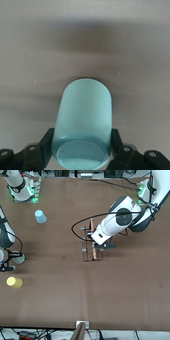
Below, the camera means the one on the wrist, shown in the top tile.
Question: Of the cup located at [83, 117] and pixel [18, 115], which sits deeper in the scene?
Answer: pixel [18, 115]

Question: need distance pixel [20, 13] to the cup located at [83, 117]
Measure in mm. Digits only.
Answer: 137

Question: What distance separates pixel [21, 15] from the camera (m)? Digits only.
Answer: 0.162

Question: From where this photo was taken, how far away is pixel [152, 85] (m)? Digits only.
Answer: 0.184

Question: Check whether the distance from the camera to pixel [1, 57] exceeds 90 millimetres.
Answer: yes

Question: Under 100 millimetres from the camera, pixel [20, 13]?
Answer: no

